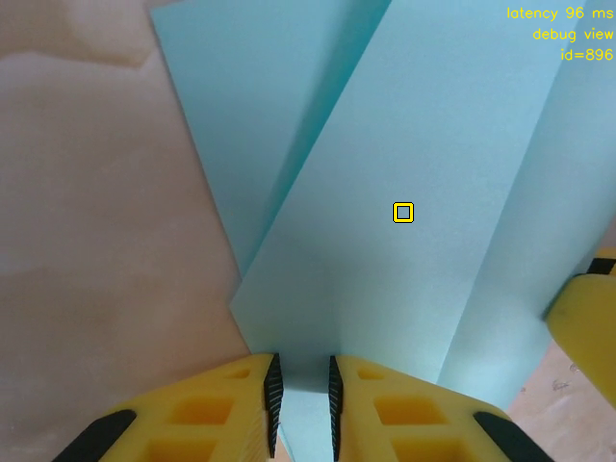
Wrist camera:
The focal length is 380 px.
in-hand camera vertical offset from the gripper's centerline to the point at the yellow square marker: Up: 3.7 cm.
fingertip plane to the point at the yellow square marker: 1.4 cm.
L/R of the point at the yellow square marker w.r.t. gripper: Right.
